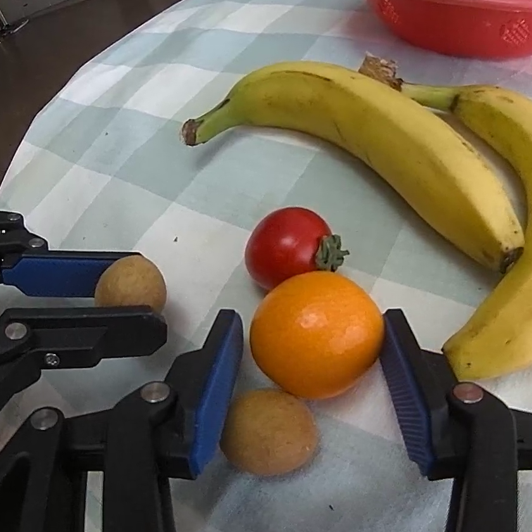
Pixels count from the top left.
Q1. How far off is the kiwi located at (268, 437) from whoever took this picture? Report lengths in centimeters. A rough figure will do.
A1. 9 cm.

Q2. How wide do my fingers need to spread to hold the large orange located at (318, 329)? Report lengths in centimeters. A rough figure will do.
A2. 4 cm

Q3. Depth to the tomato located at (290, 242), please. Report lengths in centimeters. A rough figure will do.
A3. 13 cm, roughly.

